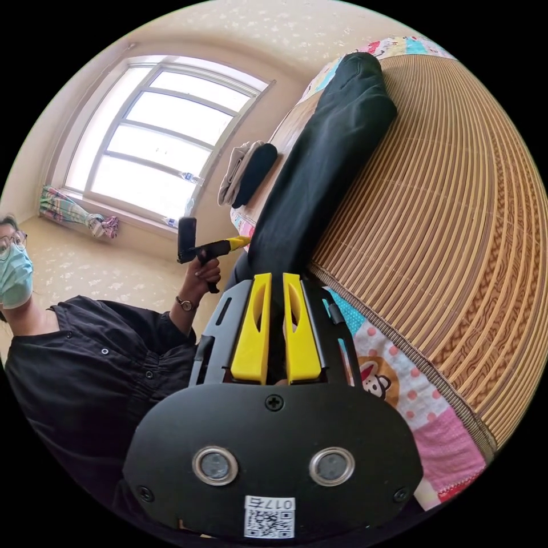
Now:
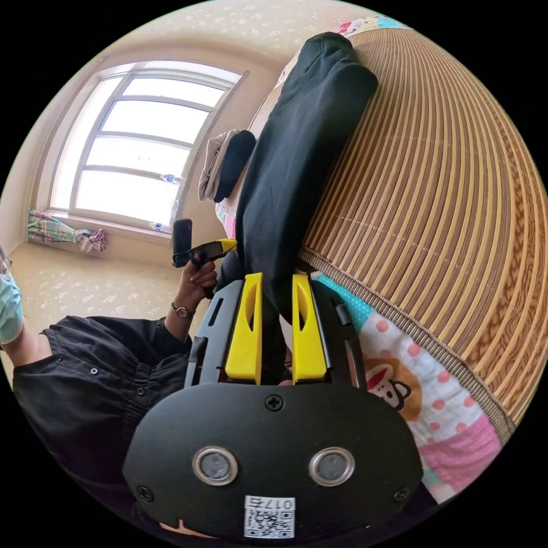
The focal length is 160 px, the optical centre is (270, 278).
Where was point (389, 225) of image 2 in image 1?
[385, 258]
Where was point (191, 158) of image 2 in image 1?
[211, 160]
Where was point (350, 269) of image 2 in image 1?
[352, 288]
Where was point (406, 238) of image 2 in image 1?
[395, 269]
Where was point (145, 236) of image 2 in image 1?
[157, 229]
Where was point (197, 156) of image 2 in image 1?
[217, 159]
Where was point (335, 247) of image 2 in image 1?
[343, 269]
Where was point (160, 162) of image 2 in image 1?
[180, 160]
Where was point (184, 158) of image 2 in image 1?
[204, 159]
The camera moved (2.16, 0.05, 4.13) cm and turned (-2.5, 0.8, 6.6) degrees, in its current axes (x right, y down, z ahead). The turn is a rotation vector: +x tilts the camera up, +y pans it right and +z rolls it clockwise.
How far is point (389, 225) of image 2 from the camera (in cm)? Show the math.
Same point in image 1: (385, 258)
Lens distortion: too large to triangulate
Depth ≈ 9.7 cm
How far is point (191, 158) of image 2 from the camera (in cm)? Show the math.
Same point in image 1: (211, 160)
Lens distortion: too large to triangulate
Depth ≈ 112.9 cm
